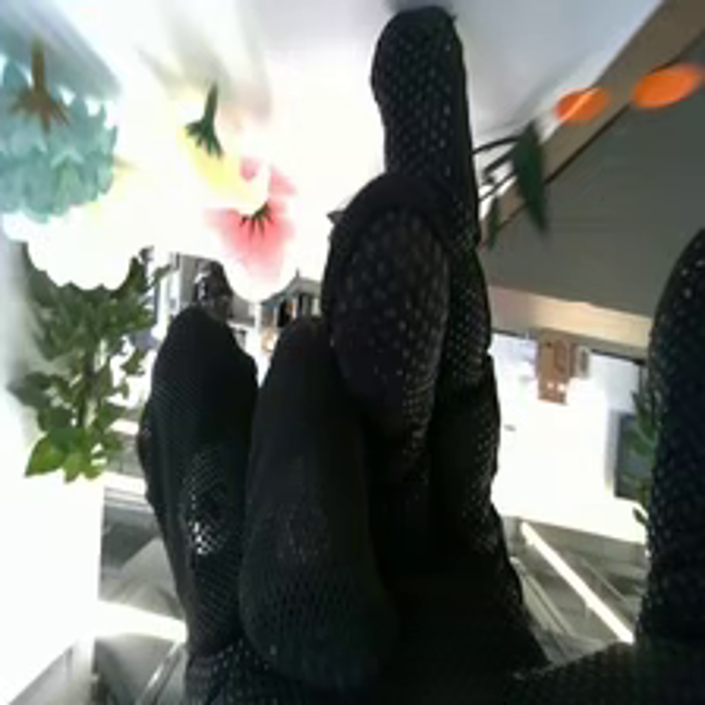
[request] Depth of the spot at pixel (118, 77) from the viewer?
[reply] Looks like 13.4 centimeters.
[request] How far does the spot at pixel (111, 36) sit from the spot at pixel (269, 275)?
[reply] They're about 8.7 centimeters apart.
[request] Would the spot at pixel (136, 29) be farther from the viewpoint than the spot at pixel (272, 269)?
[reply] no
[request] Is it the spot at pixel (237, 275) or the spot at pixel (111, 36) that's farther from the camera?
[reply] It's the spot at pixel (237, 275).
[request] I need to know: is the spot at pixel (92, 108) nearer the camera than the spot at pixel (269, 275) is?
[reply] yes
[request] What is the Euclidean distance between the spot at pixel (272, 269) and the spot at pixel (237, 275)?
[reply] Best guess: 1.8 centimeters.
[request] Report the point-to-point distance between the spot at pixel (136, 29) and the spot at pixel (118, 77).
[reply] Somewhere around 2.7 centimeters.
